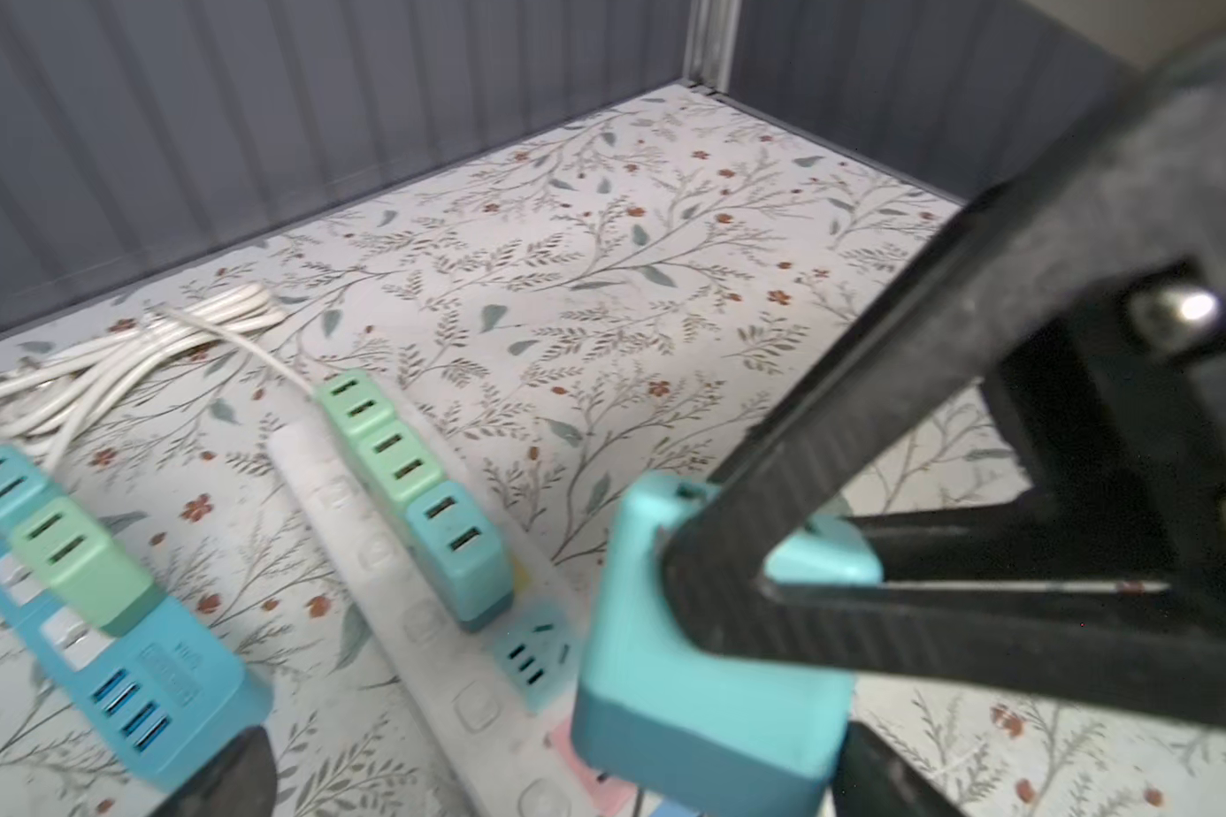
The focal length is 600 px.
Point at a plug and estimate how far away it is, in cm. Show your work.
Location: (458, 545)
Edge pixels: (424, 493), (499, 614)
Size in pixels = √((499 - 424)² + (614 - 493)²) = 142 px
True size ≈ 5.6 cm
Depth = focal length × true size / size in pixels = 600 × 5.6 / 142 = 23.7 cm
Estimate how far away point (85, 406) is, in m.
0.358
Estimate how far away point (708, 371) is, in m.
0.389
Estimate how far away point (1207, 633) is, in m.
0.062
